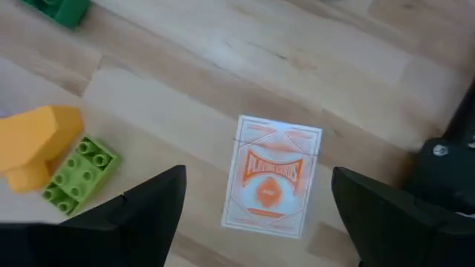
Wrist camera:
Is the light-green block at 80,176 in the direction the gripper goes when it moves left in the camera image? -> yes
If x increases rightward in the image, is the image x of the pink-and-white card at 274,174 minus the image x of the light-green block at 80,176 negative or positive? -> positive
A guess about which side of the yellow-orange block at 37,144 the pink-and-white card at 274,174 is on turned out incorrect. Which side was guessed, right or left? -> left
